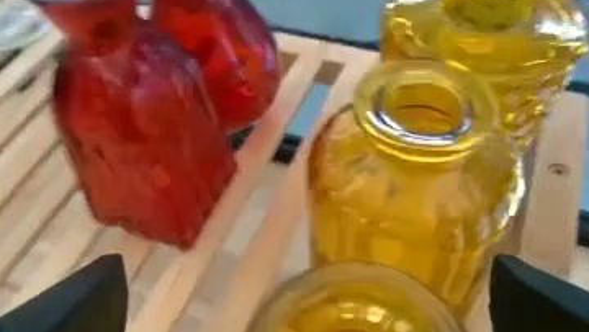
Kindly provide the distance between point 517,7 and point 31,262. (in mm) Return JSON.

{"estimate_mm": 212}

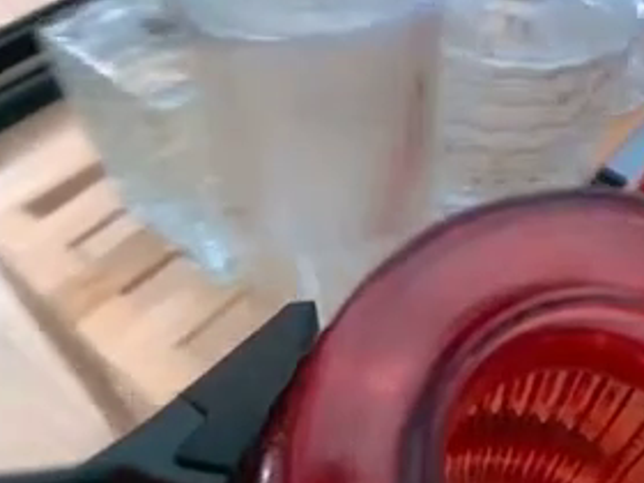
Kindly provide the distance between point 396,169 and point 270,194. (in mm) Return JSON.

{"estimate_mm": 28}

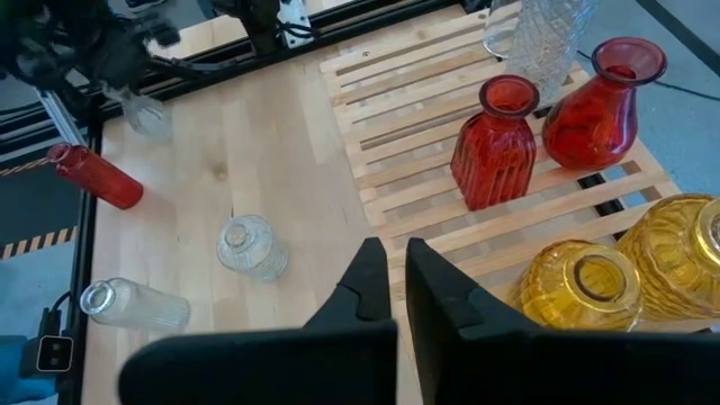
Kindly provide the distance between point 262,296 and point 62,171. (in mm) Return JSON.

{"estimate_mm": 327}

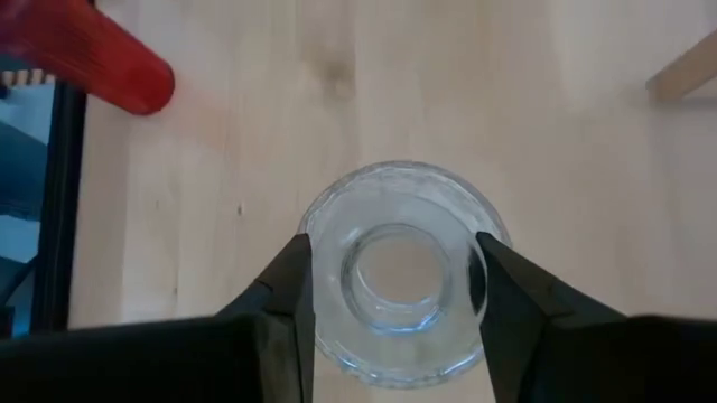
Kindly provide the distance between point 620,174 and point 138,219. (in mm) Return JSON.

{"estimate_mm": 344}

